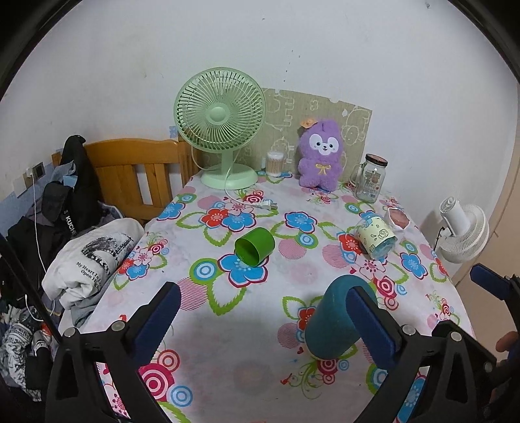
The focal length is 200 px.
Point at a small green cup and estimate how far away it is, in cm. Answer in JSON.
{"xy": [255, 246], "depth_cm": 30.3}
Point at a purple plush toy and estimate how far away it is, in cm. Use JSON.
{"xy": [320, 153], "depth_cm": 53.8}
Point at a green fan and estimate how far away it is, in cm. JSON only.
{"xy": [221, 120], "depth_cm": 39.3}
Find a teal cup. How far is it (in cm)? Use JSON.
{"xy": [338, 317], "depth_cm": 15.6}
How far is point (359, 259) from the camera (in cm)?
35.6
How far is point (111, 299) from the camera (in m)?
0.235
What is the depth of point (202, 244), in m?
0.362
